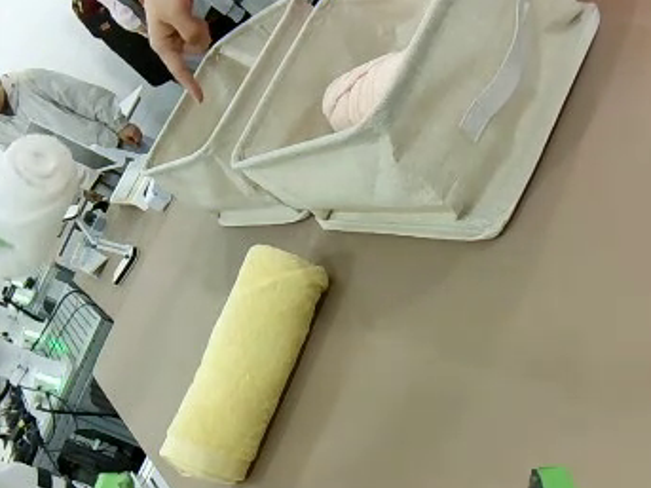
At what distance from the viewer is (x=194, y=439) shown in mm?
556

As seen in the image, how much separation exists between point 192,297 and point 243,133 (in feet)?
1.06

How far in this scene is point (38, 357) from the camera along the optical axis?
2.05 metres

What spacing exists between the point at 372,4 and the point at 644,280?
1.357ft

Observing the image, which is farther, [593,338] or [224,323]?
[224,323]

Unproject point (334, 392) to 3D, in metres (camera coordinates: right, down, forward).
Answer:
(0.007, 0.116, 0.536)

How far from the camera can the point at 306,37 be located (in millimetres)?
682

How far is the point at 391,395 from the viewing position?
1.564 feet

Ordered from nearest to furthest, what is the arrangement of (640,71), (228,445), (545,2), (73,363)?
(640,71)
(545,2)
(228,445)
(73,363)

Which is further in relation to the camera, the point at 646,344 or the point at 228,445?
the point at 228,445

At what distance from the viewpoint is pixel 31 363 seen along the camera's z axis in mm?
2028

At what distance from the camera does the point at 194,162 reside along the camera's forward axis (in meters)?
0.73

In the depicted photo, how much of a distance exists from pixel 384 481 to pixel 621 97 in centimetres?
30.6

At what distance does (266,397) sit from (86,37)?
5210 mm

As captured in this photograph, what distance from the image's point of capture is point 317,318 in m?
0.61

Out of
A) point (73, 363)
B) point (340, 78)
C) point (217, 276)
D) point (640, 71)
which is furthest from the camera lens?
point (73, 363)

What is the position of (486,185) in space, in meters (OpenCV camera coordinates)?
(0.111, -0.042, 0.467)

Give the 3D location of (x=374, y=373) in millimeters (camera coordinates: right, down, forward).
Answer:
(37, 96, 506)

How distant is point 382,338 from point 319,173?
13.4cm

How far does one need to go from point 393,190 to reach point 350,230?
175 millimetres

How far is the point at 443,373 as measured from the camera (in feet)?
1.47

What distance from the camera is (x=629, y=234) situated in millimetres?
376

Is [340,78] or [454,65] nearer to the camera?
[454,65]
